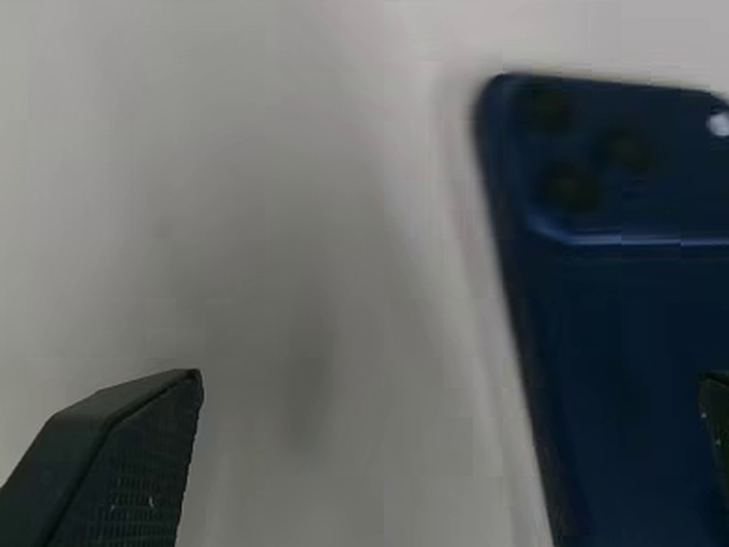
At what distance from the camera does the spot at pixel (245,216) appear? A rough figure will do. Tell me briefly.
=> 136mm.
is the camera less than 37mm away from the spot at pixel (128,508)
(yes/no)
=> No.
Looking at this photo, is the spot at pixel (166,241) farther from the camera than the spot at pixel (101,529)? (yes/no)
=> Yes.
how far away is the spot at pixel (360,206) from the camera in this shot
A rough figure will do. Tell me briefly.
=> Maybe 144mm.
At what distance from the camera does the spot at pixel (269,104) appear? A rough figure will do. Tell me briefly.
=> About 148mm.
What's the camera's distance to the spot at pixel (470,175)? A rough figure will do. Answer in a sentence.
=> It's roughly 154mm from the lens.
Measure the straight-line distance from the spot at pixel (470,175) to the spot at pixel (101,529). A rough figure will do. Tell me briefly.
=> Best guess: 108mm.
